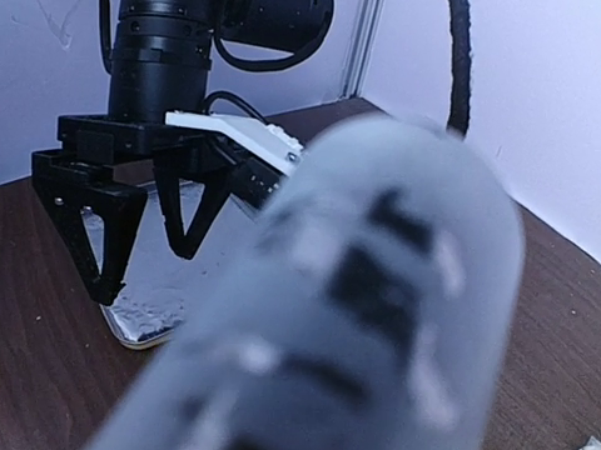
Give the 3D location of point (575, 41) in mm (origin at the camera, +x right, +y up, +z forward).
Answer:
(374, 238, 452)

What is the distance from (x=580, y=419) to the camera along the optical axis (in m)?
0.313

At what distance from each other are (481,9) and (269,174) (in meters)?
0.530

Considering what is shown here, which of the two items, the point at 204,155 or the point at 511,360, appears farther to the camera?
the point at 511,360

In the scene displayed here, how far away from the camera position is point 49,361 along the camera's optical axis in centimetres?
27.6

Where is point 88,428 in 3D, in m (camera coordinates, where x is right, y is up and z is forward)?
(-0.145, -0.145, 0.248)

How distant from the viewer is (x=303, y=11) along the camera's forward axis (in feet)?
0.764

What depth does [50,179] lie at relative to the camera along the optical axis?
179 mm

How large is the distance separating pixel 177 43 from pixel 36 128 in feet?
1.203

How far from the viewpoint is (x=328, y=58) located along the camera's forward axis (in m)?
0.708

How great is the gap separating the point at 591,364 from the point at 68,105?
678 millimetres

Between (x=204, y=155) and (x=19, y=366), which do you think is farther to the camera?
(x=19, y=366)

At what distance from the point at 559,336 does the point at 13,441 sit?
0.502 metres

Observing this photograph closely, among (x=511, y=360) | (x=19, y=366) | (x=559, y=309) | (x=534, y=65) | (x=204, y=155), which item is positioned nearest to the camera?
(x=204, y=155)

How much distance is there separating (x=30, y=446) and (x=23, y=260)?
181 mm

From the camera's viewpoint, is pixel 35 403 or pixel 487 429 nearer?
pixel 35 403

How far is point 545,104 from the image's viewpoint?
0.519 meters

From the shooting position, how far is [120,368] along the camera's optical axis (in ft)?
0.952

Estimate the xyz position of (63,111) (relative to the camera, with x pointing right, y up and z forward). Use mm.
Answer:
(-298, 139, 462)

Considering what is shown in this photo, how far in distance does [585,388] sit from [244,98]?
60.2cm

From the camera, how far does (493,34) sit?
54.0cm

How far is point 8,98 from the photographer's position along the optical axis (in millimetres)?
405

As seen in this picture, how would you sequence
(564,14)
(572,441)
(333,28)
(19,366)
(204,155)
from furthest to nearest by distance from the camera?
(333,28), (564,14), (572,441), (19,366), (204,155)
